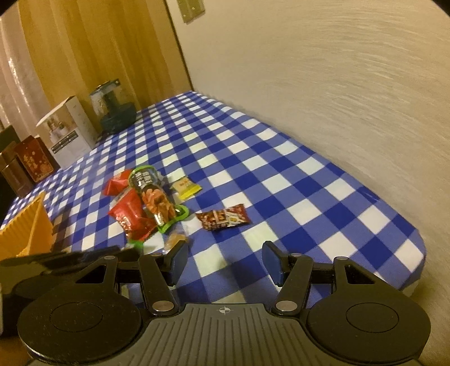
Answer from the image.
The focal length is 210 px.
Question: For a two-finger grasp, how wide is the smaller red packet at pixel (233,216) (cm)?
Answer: 2.0 cm.

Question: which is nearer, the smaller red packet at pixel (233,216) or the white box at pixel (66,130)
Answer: The smaller red packet.

